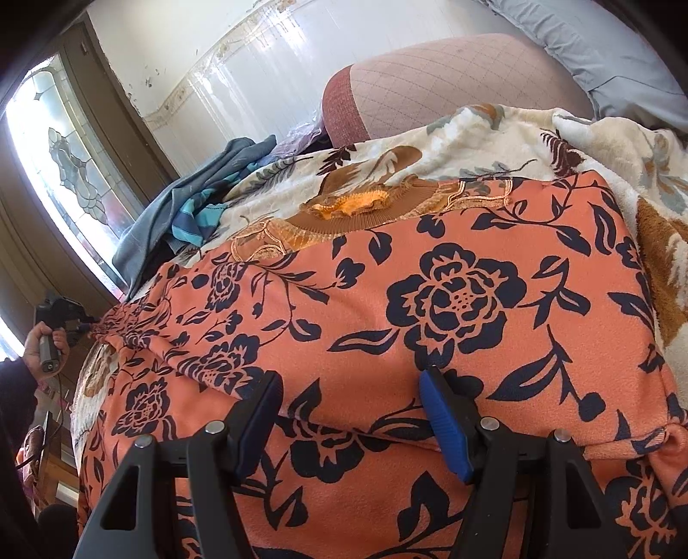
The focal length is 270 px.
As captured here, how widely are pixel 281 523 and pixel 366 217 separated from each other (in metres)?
0.217

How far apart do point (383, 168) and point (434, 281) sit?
8.94 inches

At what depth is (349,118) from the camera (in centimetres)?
42.6

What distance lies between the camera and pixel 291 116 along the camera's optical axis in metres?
1.472

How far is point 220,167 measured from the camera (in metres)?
0.547

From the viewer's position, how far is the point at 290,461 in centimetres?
10.1

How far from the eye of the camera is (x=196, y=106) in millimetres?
720

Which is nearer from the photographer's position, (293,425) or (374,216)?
(293,425)

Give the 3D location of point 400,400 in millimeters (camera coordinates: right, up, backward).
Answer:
(22, -41, -104)

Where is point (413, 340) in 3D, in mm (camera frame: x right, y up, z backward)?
(30, -18, -121)

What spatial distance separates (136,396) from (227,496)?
20.7 cm

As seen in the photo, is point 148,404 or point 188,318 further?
point 188,318

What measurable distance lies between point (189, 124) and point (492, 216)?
1.236 m

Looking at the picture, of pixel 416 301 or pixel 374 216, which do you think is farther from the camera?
pixel 374 216

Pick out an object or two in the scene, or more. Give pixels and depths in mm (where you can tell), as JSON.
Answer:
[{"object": "pink pillow", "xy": [452, 73]}, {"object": "blanket", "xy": [473, 133], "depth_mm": 245}]

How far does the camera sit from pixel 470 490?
66 millimetres

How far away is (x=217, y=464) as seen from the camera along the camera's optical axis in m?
0.056

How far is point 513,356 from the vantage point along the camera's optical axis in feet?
0.308
